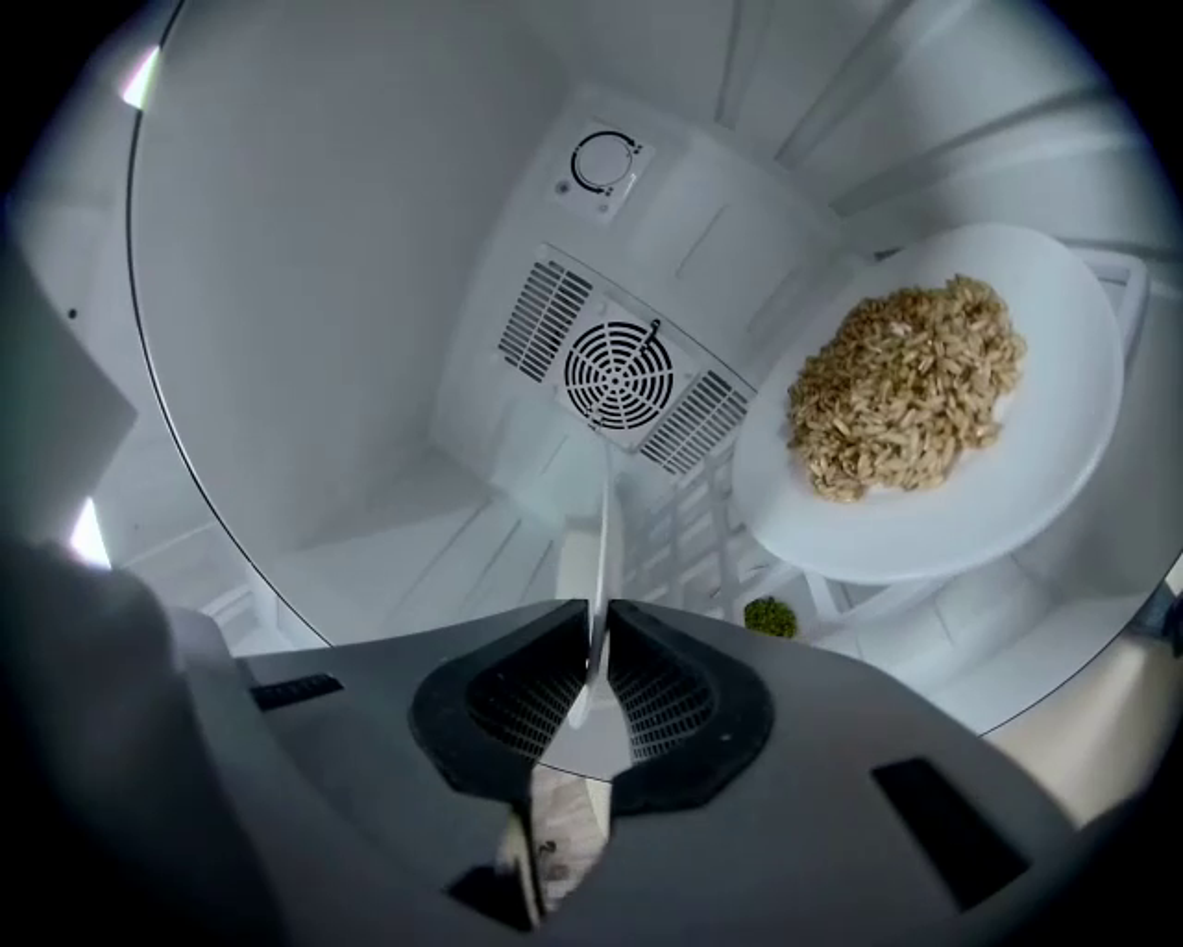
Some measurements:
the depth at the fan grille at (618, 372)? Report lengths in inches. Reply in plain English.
Depth: 8 in.
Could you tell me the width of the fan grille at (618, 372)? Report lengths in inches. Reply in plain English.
I'd put it at 3 in.
